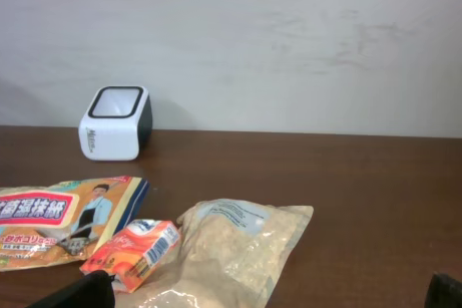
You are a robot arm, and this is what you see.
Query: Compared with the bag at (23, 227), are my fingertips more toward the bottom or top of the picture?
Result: bottom
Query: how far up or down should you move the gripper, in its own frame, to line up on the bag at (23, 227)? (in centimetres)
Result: down: 11.8 cm
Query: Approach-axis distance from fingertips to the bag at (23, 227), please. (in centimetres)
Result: about 19.9 cm
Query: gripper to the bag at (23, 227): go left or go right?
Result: left
